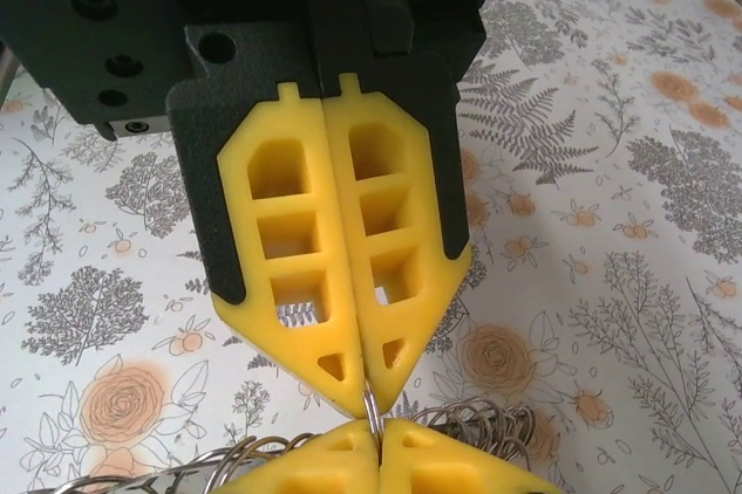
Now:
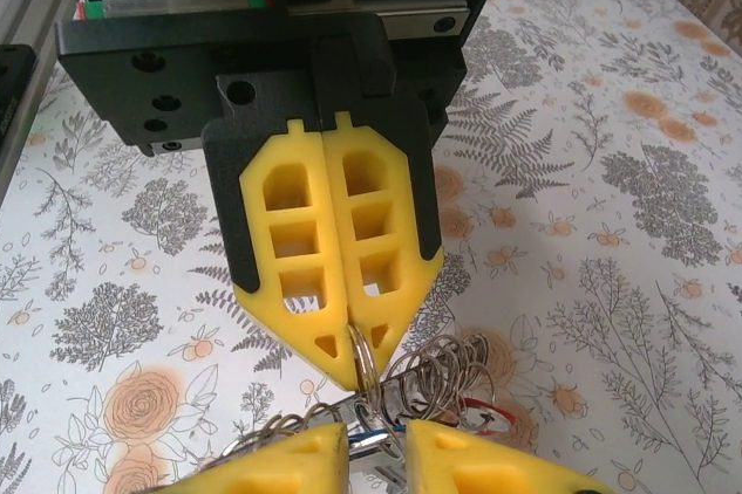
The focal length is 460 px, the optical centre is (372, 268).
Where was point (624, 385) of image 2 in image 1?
[653, 392]
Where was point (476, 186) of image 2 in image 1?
[493, 170]
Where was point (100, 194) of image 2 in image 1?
[82, 169]
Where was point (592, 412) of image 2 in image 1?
[618, 421]
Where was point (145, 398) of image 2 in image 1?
[127, 396]
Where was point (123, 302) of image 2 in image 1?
[105, 288]
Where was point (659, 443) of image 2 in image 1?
[691, 457]
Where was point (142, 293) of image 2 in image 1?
[126, 278]
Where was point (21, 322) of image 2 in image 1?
out of view
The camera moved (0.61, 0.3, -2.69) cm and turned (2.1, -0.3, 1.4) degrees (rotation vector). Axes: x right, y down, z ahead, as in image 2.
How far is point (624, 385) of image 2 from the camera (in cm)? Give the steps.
In image 1: (653, 392)
Lens distortion: small
Corrected for the turn = (653, 392) rotated by (-2.1, 0.3, -1.4) degrees = (662, 404)
Parallax in x = 662 - 624 = 38 px
Pixels from centre = 662 - 372 = 290 px
Depth = (focal length × move right - pixels from centre × move ahead) / parallax = (460 × 0.61 - 290 × (-2.69)) / 38 = (280.6 - (-780.1)) / 38 = 1060.7 / 38 = 27.9 cm
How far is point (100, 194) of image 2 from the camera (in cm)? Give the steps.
In image 1: (82, 169)
Lens distortion: small
Corrected for the turn = (82, 169) rotated by (-2.1, 0.3, -1.4) degrees = (85, 194)
Parallax in x = 85 - 100 = -15 px
Pixels from centre = 85 - 372 = -287 px
Depth = (focal length × move right - pixels from centre × move ahead) / parallax = (460 × 0.61 - (-287) × (-2.69)) / (-15) = (280.6 - 772.03) / (-15) = -491.43 / (-15) = 32.8 cm
